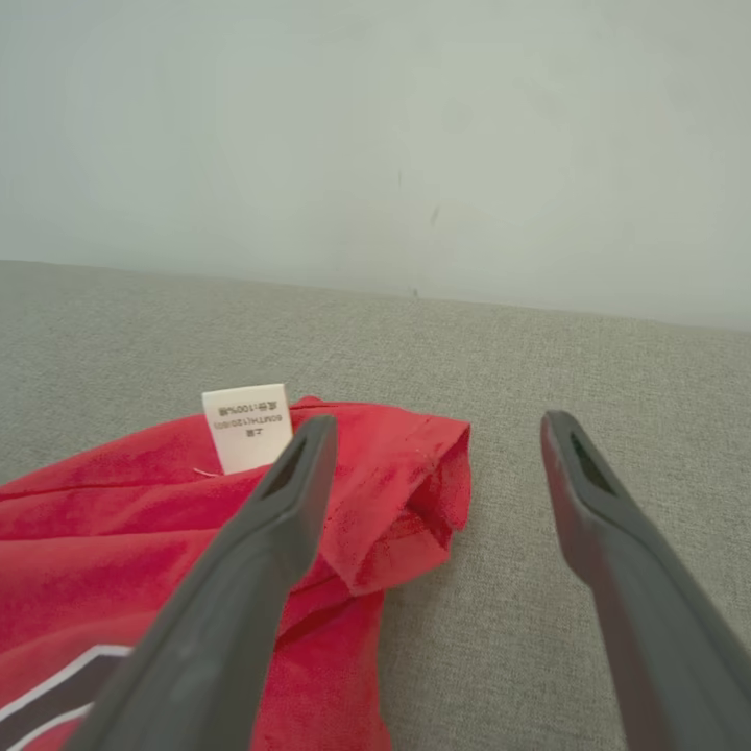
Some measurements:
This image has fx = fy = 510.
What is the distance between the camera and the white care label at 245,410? The depth is 16.3cm.
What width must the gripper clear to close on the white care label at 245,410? I'd put it at 2.5cm.
